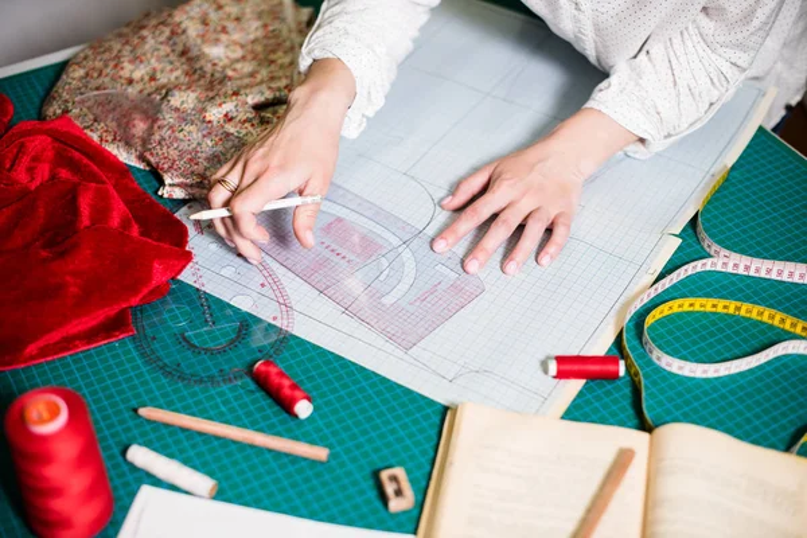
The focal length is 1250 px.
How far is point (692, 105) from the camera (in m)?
1.250
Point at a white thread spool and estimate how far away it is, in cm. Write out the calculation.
Location: (172, 471)
Opposite edges: (127, 449), (215, 491)
Size in the image = sqrt((215 - 127)^2 + (491 - 449)^2) = 98 px
True size: about 7.6 cm
Depth = focal length * true size / size in the image = 1250 * 7.6 / 98 = 96.9 cm
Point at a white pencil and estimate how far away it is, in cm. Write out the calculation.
Location: (265, 207)
Opposite edges: (191, 217), (322, 198)
Size in the image = sqrt((322 - 191)^2 + (217 - 198)^2) = 132 px
True size: about 11.8 cm
Depth = focal length * true size / size in the image = 1250 * 11.8 / 132 = 111.7 cm
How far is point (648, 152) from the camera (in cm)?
125.6
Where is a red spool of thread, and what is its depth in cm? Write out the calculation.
Location: (585, 367)
Opposite edges: (546, 367), (624, 367)
Size in the image = 624 - 546 = 78 px
True size: about 6.5 cm
Depth = focal length * true size / size in the image = 1250 * 6.5 / 78 = 104.2 cm
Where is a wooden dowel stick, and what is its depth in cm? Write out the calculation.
Location: (236, 433)
Opposite edges: (137, 410), (327, 456)
Size in the image = sqrt((327 - 137)^2 + (456 - 410)^2) = 195 px
True size: about 15.5 cm
Depth = focal length * true size / size in the image = 1250 * 15.5 / 195 = 99.4 cm
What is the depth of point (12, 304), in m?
1.050
